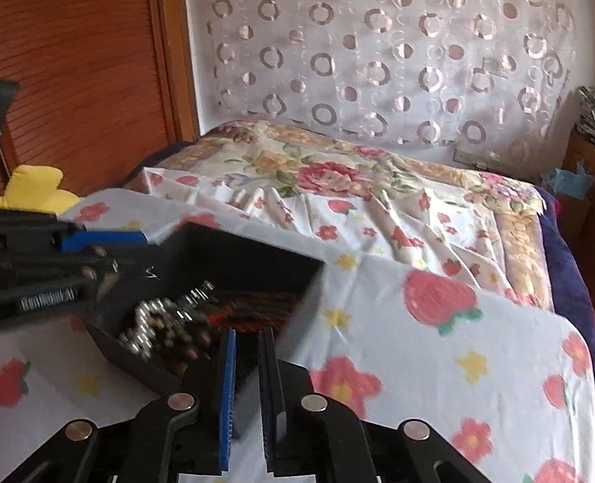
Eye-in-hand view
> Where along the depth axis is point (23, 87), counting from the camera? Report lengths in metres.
0.567
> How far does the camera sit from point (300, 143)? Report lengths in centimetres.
126.1
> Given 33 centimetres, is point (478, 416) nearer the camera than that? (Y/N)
Y
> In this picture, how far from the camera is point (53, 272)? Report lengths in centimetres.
11.7
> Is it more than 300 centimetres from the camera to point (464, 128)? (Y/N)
N
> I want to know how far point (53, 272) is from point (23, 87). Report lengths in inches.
33.7
